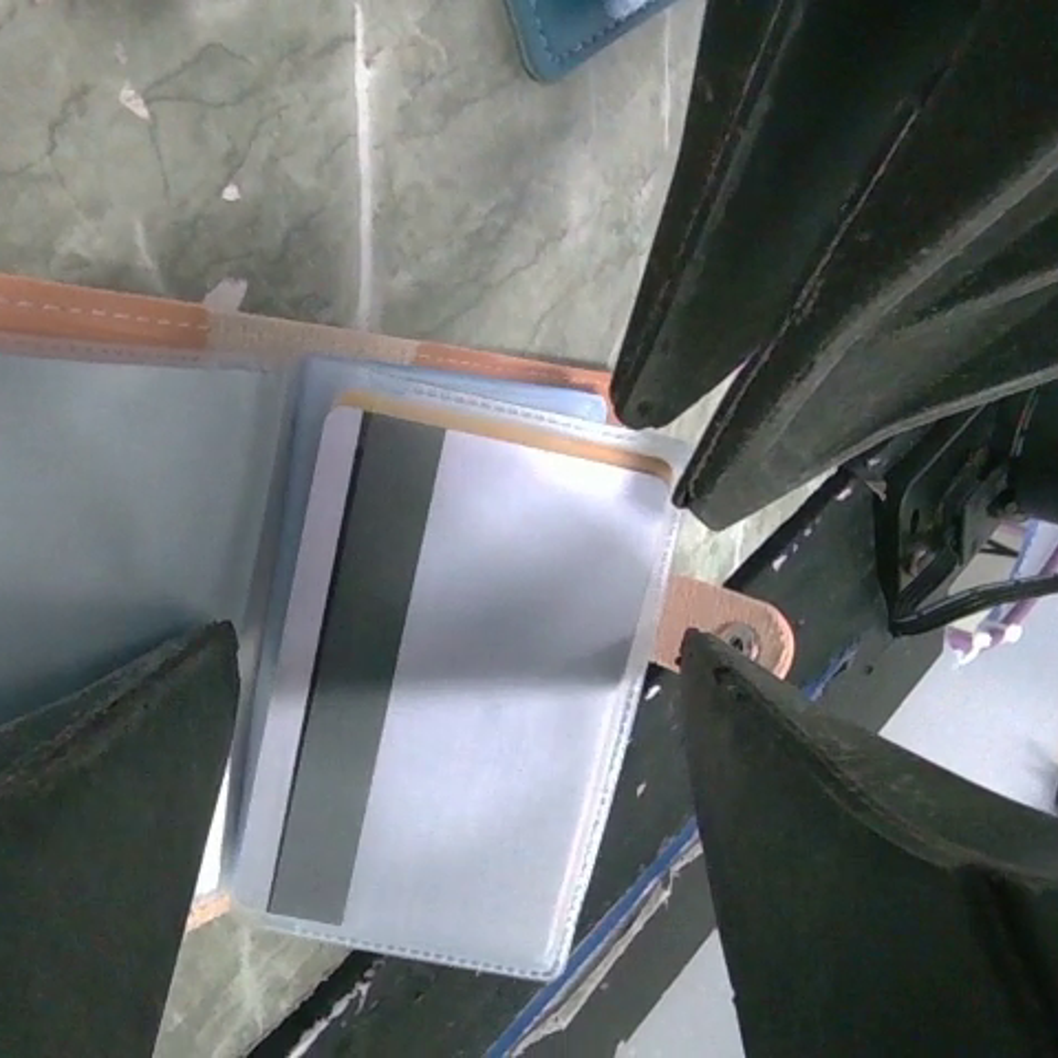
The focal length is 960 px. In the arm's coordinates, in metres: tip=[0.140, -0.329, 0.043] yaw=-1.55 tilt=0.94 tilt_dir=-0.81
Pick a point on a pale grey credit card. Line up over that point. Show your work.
Pale grey credit card: at (488, 662)
Going straight down, the gripper lands at: (454, 646)
Gap right in the picture ≈ 0.003 m
Gap up in the picture ≈ -0.002 m
Picture right, in the arm's axes = (cos(yaw), sin(yaw)) = (cos(-1.55), sin(-1.55)) = (0.021, -1.000)
Picture up, in the arm's axes = (-sin(yaw), cos(yaw)) = (1.000, 0.021)
Move = gap right · picture right + gap up · picture up = 0.003 · (0.021, -1.000) + (-0.002) · (1.000, 0.021) = (-0.002, -0.003) m
New position = tip + move = (0.140, -0.329) + (-0.002, -0.003) = (0.138, -0.332) m
Distance to move = √((-0.002)² + (-0.003)²) = 0.004 m
Lined up to begin with (within 0.02 m)? 0.004 < 0.02, so yes
